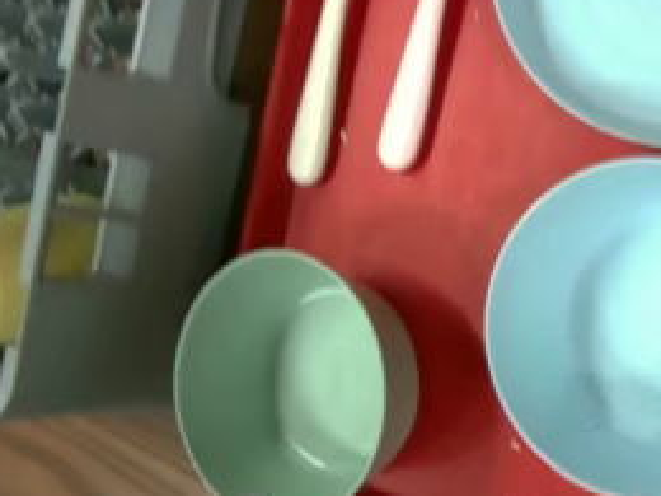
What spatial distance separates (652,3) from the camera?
0.317 meters

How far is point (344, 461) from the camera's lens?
398 millimetres

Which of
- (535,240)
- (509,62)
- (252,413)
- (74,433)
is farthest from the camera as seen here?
(74,433)

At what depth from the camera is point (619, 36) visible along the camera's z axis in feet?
1.065

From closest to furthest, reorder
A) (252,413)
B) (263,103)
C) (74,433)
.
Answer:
(252,413), (263,103), (74,433)

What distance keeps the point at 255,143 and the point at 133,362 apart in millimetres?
125

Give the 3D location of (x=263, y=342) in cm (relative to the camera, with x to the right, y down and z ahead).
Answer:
(-3.0, 4.6, 41.9)

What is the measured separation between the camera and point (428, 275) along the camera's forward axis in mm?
379

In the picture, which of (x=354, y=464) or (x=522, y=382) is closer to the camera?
(x=522, y=382)

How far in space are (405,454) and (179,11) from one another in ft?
0.768

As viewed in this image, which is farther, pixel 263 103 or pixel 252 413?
pixel 263 103

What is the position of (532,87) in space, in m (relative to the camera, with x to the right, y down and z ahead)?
(0.088, -0.070, 0.351)

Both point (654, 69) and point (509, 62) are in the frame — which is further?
point (509, 62)

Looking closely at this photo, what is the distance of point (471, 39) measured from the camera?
1.217 feet

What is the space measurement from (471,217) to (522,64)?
71mm

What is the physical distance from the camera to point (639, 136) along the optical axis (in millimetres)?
302

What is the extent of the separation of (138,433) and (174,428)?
0.093ft

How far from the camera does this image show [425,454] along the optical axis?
37.5 cm

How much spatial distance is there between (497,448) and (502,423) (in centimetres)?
1.1

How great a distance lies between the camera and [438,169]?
379 mm

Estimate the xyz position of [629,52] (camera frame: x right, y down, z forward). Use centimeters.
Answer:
(12.2, -8.1, 32.1)

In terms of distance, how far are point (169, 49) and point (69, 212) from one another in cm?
8.8

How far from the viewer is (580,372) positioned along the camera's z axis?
0.323 m
